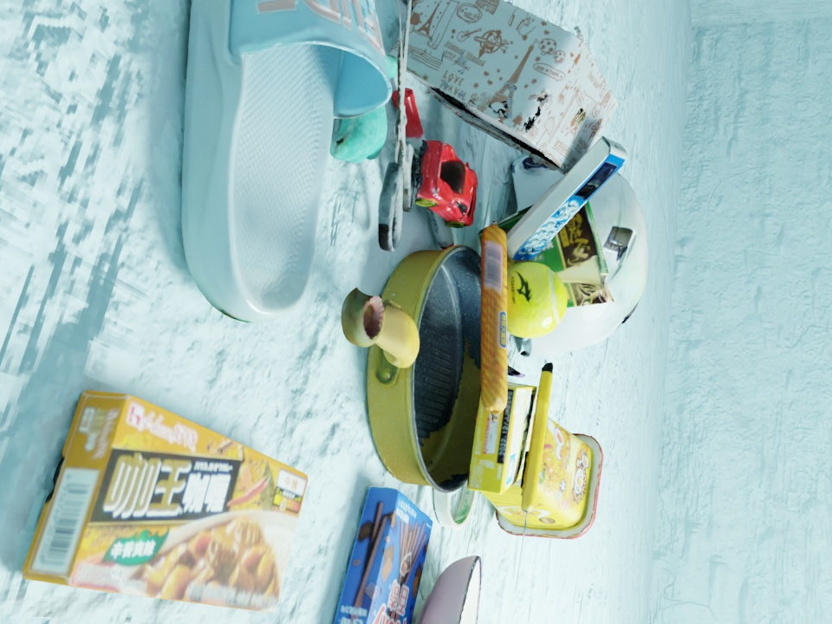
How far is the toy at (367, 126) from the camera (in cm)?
51.8
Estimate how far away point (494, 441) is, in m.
0.68
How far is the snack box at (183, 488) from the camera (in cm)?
37.1
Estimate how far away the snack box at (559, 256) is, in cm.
74.9
